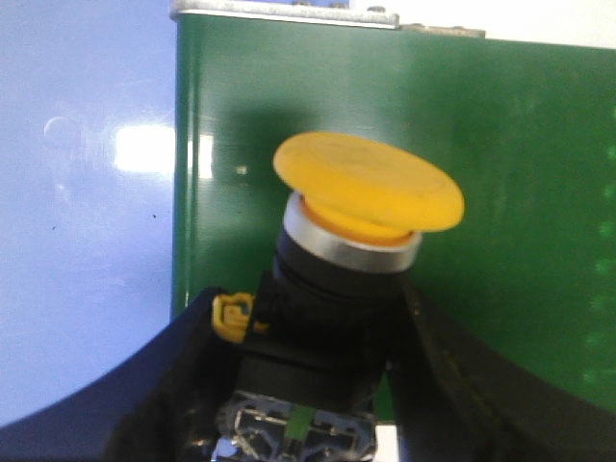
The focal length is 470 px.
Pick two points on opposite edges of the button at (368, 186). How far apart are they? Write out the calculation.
True size ≈ 4.8 cm
Edges: (275, 153), (461, 219)
Size in the image = √((461 − 275)² + (219 − 153)²) = 197 px
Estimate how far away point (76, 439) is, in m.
0.061
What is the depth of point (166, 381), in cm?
7.9
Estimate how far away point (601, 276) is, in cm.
18.7
